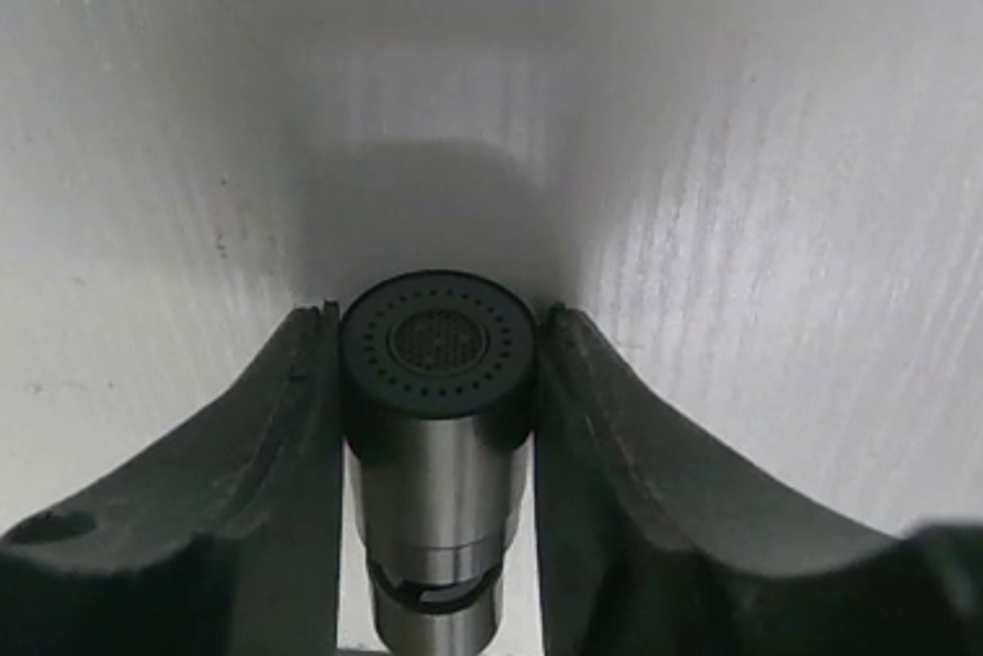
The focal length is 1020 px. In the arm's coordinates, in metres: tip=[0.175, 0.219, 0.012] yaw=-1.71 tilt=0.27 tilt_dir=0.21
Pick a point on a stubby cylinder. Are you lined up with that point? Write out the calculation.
Stubby cylinder: at (437, 340)
Where the gripper would land: (444, 329)
Offset right in the picture ≈ 0.001 m
Offset up in the picture ≈ 0.008 m
Picture right, in the arm's axes = (cos(yaw), sin(yaw)) = (cos(-1.71), sin(-1.71)) = (-0.139, -0.990)
Picture up, in the arm's axes = (-sin(yaw), cos(yaw)) = (0.990, -0.139)
Move = offset right × picture right + offset up × picture up = 0.001 × (-0.139, -0.990) + 0.008 × (0.990, -0.139) = (0.008, -0.002) m
New position = tip + move = (0.175, 0.219) + (0.008, -0.002) = (0.183, 0.217) m
Distance to move = √(0.008² + (-0.002)²) = 0.008 m
Lined up (within 0.02 m)? 0.008 < 0.02, so yes
